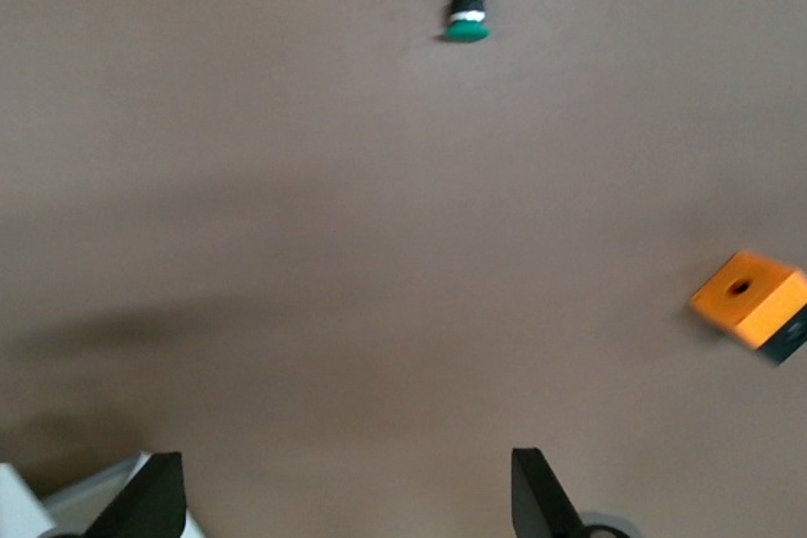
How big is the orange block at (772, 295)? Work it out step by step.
True size: about 8.1 cm
Endpoints: (733, 335), (798, 270)
Size in the image = sqrt((798 - 733)^2 + (335 - 270)^2) = 92 px
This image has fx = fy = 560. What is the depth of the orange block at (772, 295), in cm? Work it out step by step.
Depth = focal length * true size / size in the image = 560 * 8.1 / 92 = 49.3 cm
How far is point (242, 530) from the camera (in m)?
0.614
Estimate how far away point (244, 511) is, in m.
0.609
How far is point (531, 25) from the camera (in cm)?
50.2
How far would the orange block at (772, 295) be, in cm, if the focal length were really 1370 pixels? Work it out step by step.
Depth = focal length * true size / size in the image = 1370 * 8.1 / 92 = 120.6 cm
